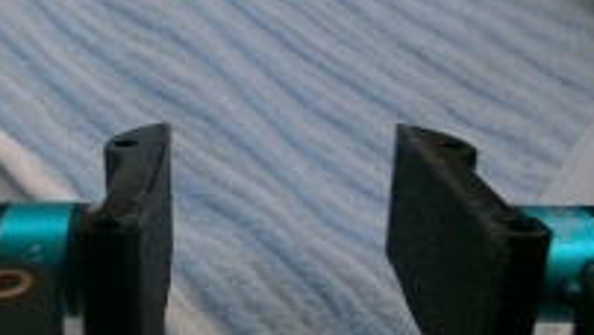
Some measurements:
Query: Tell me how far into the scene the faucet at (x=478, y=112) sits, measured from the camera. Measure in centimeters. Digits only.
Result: Not visible
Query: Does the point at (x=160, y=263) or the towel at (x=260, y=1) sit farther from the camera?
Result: towel at (x=260, y=1)
